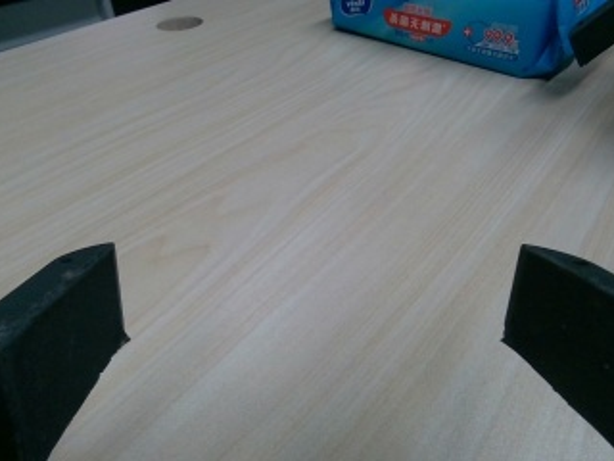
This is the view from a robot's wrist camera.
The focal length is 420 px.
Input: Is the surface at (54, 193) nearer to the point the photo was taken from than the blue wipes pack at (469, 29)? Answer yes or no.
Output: Yes.
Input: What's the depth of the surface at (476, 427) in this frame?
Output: 135 millimetres.
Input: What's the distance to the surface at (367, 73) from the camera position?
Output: 331 millimetres.
